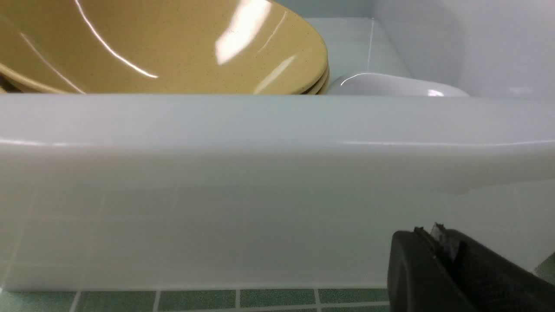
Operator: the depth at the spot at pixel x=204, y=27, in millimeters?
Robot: In this image, the depth of the spot at pixel x=204, y=27 is roughly 355 mm.
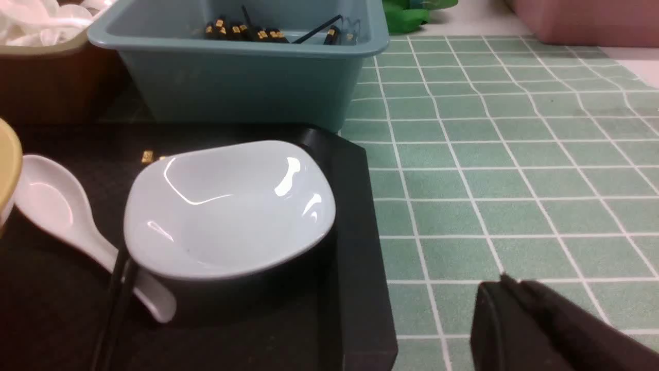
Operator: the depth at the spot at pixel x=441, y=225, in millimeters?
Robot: In this image, the depth of the spot at pixel x=441, y=225 is roughly 337 mm.
